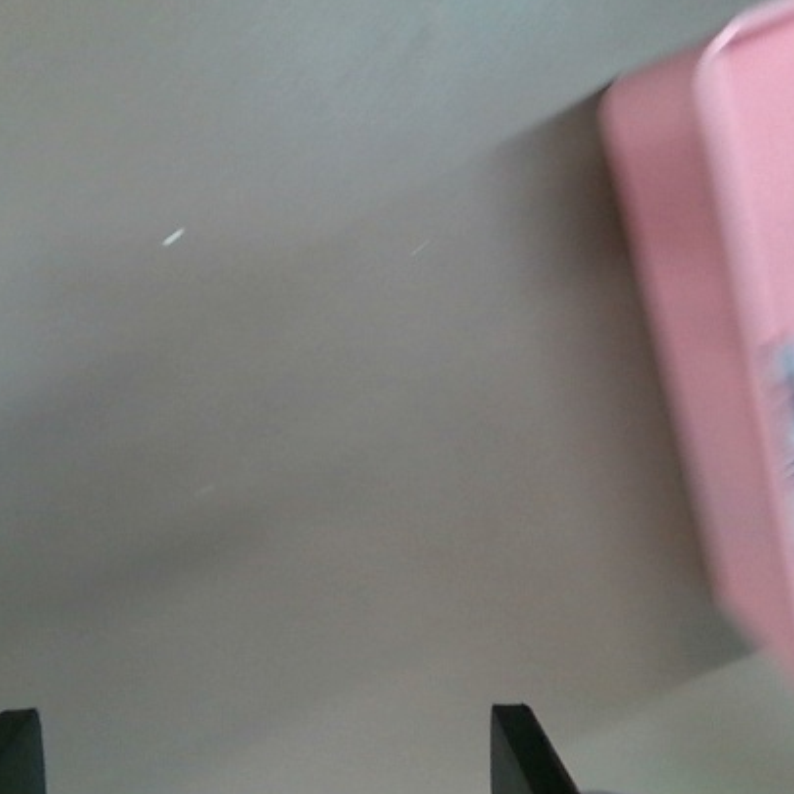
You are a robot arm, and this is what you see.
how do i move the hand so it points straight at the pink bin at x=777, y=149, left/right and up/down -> Right by 228 millimeters, up by 174 millimeters
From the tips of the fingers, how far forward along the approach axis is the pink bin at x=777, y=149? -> 207 millimeters
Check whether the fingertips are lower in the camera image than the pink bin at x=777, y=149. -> Yes
